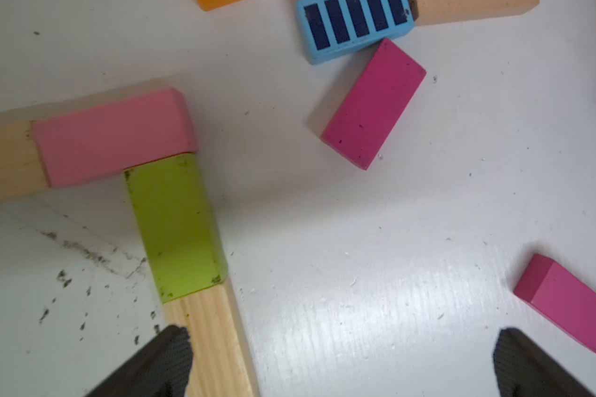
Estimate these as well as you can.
Q1. The lime green block near (175,225): left or right of the hand? Tell me briefly.
A1. I'm going with left.

Q2. Am I, at my fingertips, closer than 20 cm to the light pink block near (113,138)? Yes or no?
A2. Yes

Q3. How much does the wrist need to advance for the fingertips to be even with the lime green block near (175,225)? Tell me briefly.
A3. About 5.5 cm along the axis.

